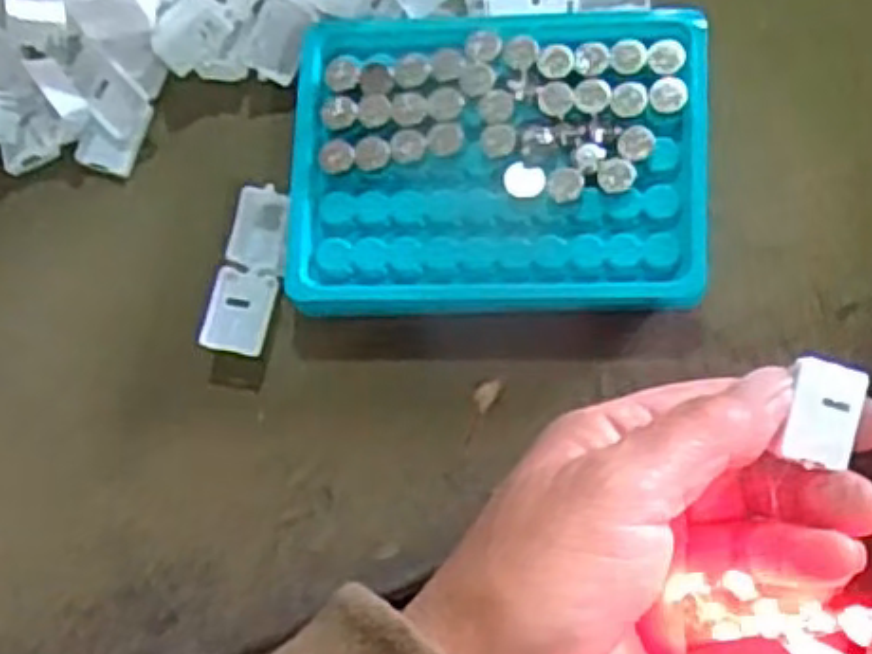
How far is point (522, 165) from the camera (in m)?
0.35
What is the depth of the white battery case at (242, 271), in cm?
36.4
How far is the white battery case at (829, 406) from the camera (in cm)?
29.0
